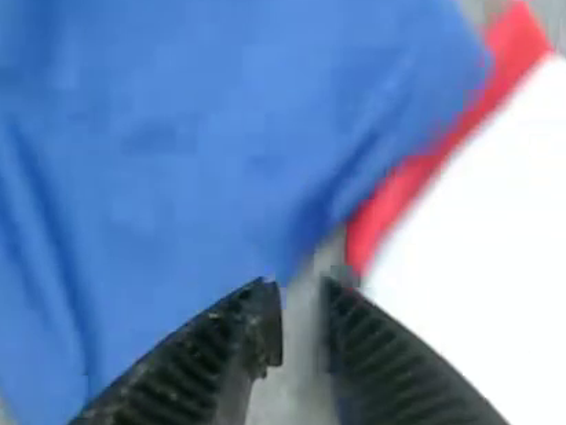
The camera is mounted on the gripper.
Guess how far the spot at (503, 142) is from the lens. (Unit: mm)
239 mm

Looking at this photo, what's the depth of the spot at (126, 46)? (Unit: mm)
222 mm

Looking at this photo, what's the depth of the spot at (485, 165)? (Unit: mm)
233 mm

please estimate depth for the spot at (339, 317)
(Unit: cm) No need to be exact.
12 cm

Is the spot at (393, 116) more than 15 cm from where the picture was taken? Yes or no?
Yes

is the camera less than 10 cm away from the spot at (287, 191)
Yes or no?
No

